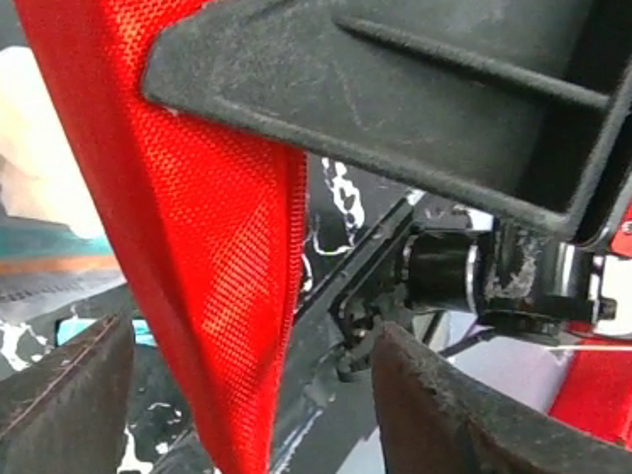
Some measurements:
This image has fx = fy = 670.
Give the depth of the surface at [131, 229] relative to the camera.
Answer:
13 cm, roughly.
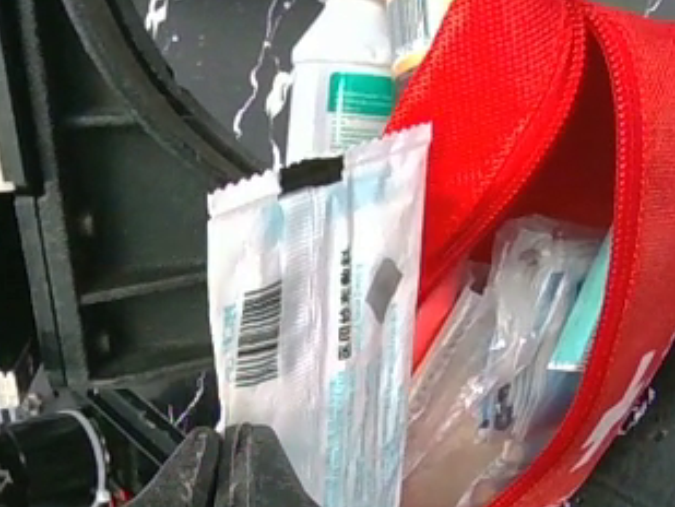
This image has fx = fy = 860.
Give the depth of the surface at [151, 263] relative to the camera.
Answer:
20 cm, roughly.
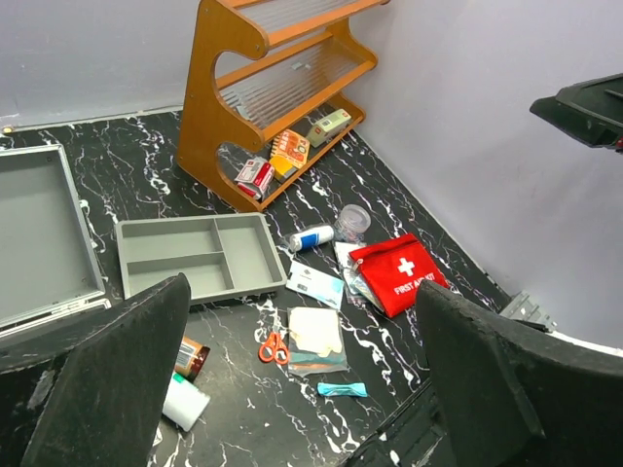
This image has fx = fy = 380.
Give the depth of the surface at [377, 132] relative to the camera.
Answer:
98 cm, roughly.
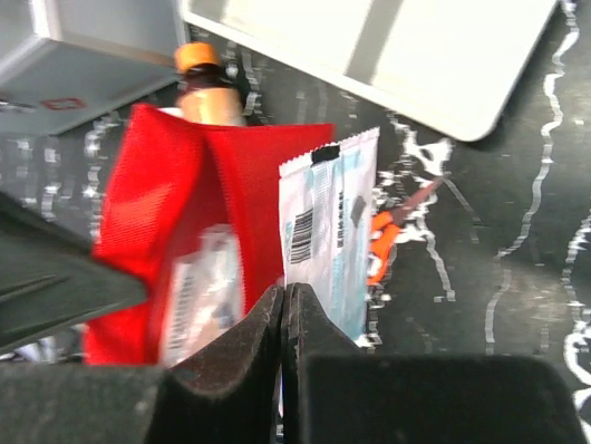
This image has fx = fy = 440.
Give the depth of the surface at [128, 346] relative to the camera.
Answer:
22 cm, roughly.
